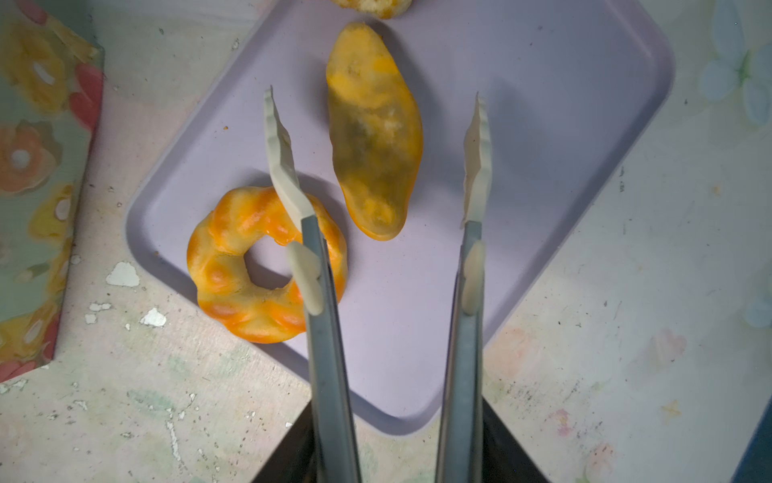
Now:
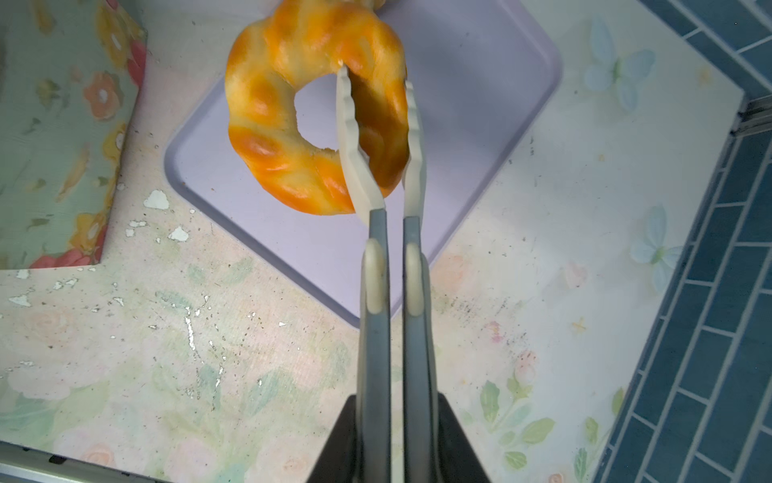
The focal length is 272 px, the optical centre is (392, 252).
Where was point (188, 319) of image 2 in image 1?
[171, 423]
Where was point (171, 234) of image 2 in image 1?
[144, 318]
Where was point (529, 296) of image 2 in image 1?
[609, 375]
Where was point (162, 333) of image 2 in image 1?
[138, 442]
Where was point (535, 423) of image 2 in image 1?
out of view
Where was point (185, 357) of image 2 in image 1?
[168, 470]
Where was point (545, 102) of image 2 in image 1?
[644, 118]
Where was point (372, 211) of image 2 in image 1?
moved
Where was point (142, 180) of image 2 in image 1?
[102, 250]
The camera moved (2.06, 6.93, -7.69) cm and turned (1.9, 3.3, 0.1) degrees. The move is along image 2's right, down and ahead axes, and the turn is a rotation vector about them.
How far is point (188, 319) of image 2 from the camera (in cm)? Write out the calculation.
In image 1: (171, 423)
Lens distortion: small, but non-square pixels can throw off triangulation
Estimated depth ≈ 27.5 cm
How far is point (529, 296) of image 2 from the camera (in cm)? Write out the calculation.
In image 1: (609, 375)
Lens distortion: small, but non-square pixels can throw off triangulation
Estimated depth ≈ 35.1 cm
